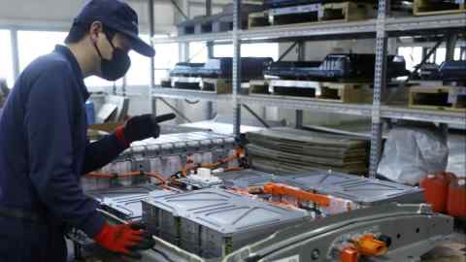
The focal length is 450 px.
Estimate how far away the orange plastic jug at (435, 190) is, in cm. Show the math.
Edge pixels: (437, 172), (438, 212)
Physical size ≈ 39.0 cm
Apparent size = √((438 − 437)² + (212 − 172)²) = 40 px
Distance from the camera = focal length × physical size / apparent size = 450 × 39.0 / 40 = 438.8 cm
